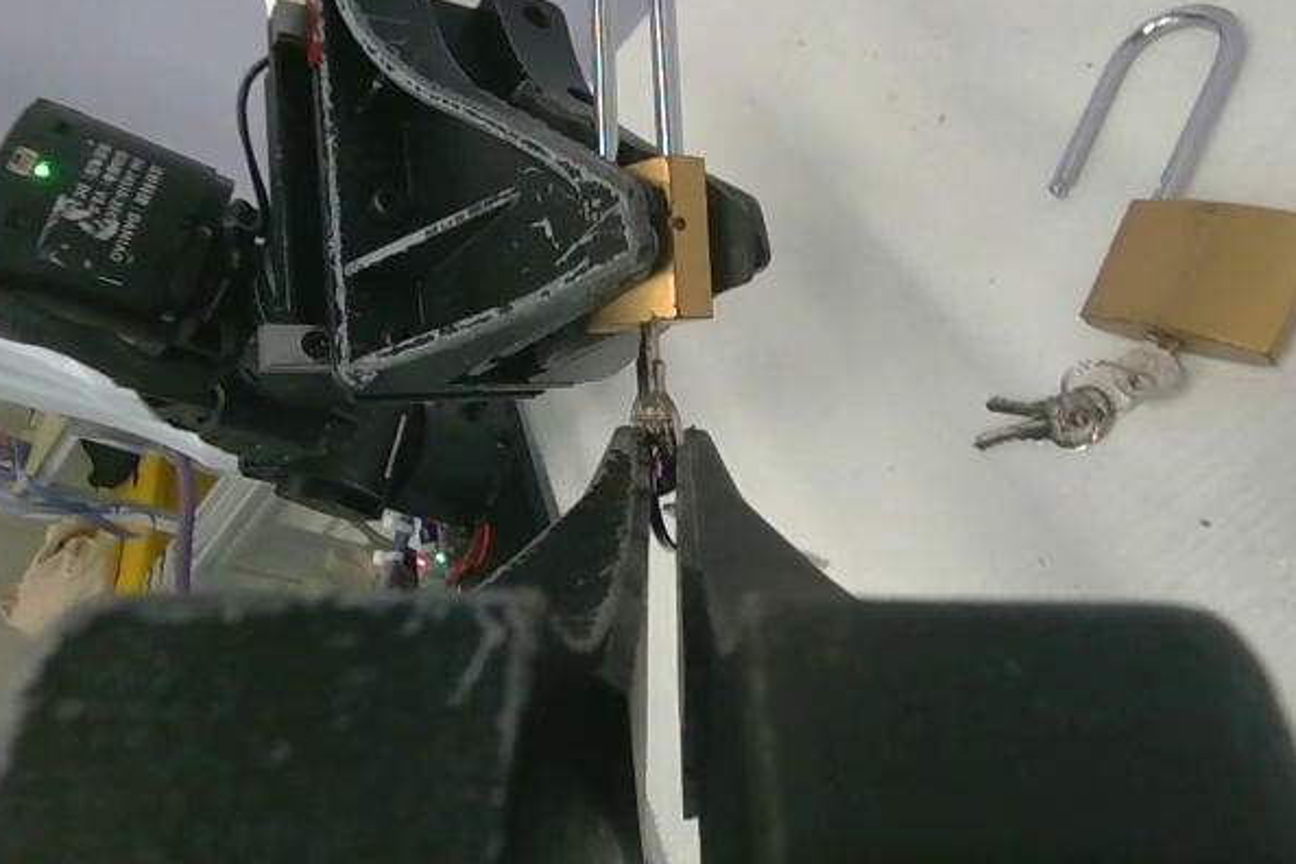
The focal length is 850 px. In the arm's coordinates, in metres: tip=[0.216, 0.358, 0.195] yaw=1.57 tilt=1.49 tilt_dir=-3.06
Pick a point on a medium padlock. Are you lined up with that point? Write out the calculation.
Medium padlock: pixel (1207, 276)
Where the gripper would land if it went straight down: (1062, 634)
Gap right in the image ~ 0.074 m
Gap up in the image ~ 0.090 m
Image right, in the arm's axes = (cos(yaw), sin(yaw)) = (cos(1.57), sin(1.57)) = (0.001, 1.000)
Image up, in the arm's axes = (-sin(yaw), cos(yaw)) = (-1.000, 0.001)
Move = gap right * image right + gap up * image up = 0.074 * (0.001, 1.000) + 0.090 * (-1.000, 0.001) = (-0.090, 0.074) m
New position = tip + move = (0.216, 0.358) + (-0.090, 0.074) = (0.126, 0.432) m
Distance to move = sqrt((-0.090)**2 + 0.074**2) = 0.117 m
Lined up (within 0.02 m)? 0.117 >= 0.02, so no
